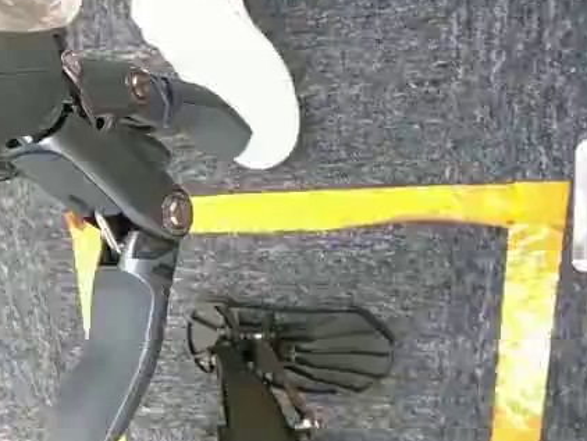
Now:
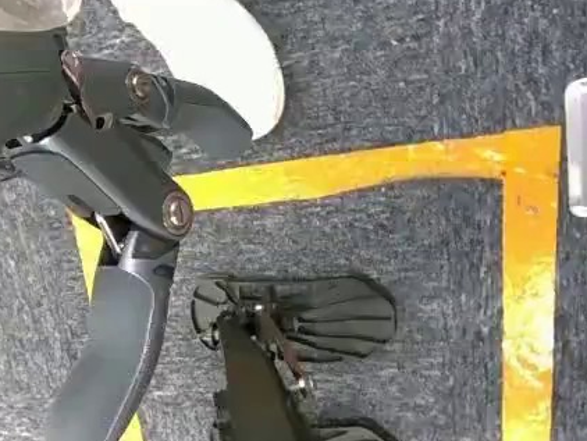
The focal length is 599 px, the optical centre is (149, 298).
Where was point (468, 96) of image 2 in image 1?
[481, 144]
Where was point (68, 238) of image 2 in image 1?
[65, 249]
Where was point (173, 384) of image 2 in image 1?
[162, 402]
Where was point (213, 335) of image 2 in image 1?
[210, 360]
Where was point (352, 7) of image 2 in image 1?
[373, 46]
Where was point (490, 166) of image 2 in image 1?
[497, 214]
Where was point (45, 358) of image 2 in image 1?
[32, 366]
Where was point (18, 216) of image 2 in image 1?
[15, 222]
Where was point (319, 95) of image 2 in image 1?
[333, 129]
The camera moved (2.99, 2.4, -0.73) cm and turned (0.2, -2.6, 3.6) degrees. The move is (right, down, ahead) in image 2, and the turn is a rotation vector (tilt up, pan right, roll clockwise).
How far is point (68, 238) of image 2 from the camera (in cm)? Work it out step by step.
Match in image 1: (65, 249)
Lens distortion: small
Corrected for the turn = (65, 249) rotated by (-0.2, 2.6, -3.6) degrees = (90, 256)
Parallax in x = 90 - 68 = 22 px
Pixels from centre = 90 - 149 = -59 px
Depth = (focal length · move right - pixels from centre · move ahead) / parallax = (599 · 2.99 - (-59) · (-0.73)) / 22 = (1791.01 - 43.07) / 22 = 1747.94 / 22 = 79.5 cm
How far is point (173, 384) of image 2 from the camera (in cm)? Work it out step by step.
Match in image 1: (162, 402)
Lens distortion: small
Corrected for the turn = (162, 402) rotated by (-0.2, 2.6, -3.6) degrees = (196, 403)
Parallax in x = 196 - 173 = 23 px
Pixels from centre = 196 - 149 = 47 px
Depth = (focal length · move right - pixels from centre · move ahead) / parallax = (599 · 2.99 - 47 · (-0.73)) / 23 = (1791.01 - (-34.31)) / 23 = 1825.32 / 23 = 79.4 cm
